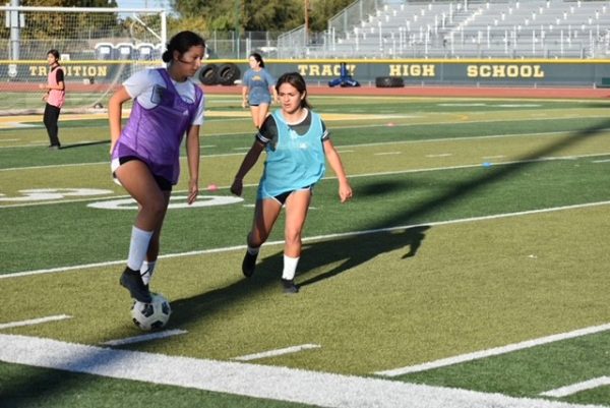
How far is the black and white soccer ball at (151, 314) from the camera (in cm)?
816.4
